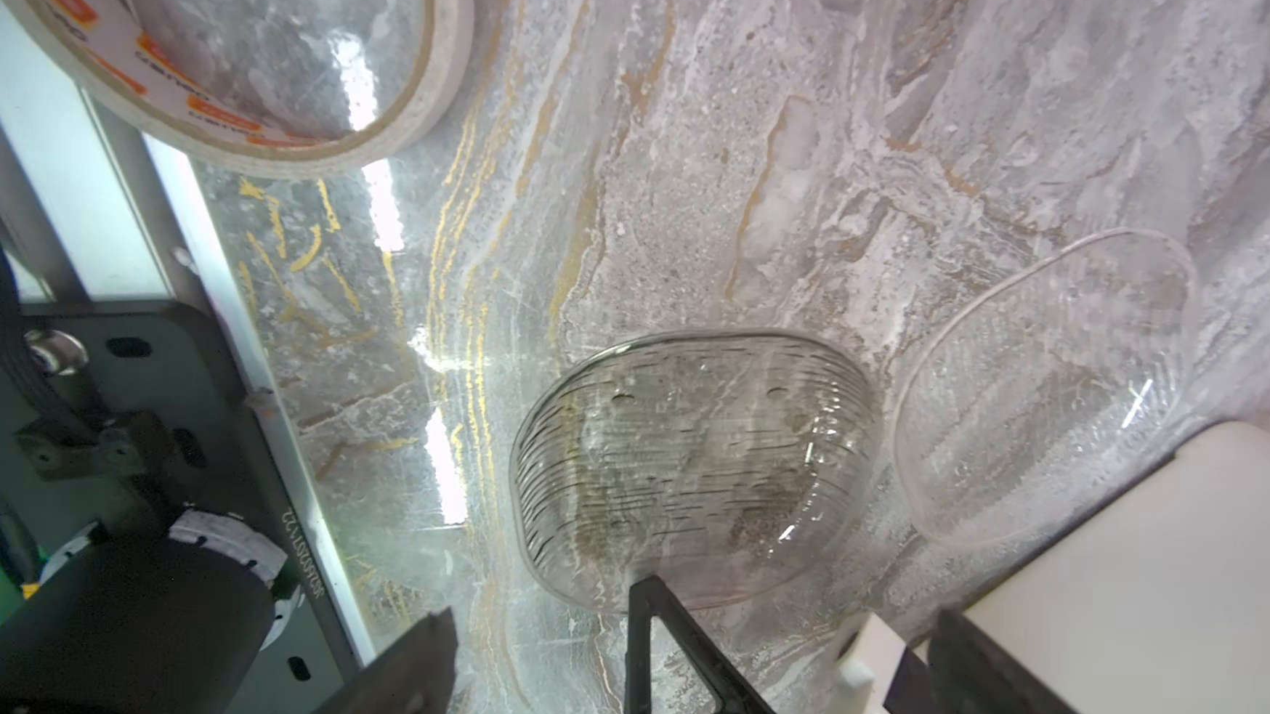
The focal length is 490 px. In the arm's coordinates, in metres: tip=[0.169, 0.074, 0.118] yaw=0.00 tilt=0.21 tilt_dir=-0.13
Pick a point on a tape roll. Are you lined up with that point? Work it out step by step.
Tape roll: pixel (226, 44)
Spot straight below the gripper: (625, 359)
Error right in the picture ≈ -0.096 m
Error up in the picture ≈ 0.096 m
Picture right, in the arm's axes = (cos(yaw), sin(yaw)) = (cos(0.00), sin(0.00)) = (1.000, 0.000)
Picture up, in the arm's axes = (-sin(yaw), cos(yaw)) = (0.000, 1.000)
Move = error right * picture right + error up * picture up = -0.096 * (1.000, 0.000) + 0.096 * (0.000, 1.000) = (-0.096, 0.096) m
New position = tip + move = (0.169, 0.074) + (-0.096, 0.096) = (0.073, 0.170) m
Distance to move = sqrt((-0.096)^2 + 0.096^2) = 0.136 m
Lined up (within 0.02 m)? 0.136 >= 0.02, so no
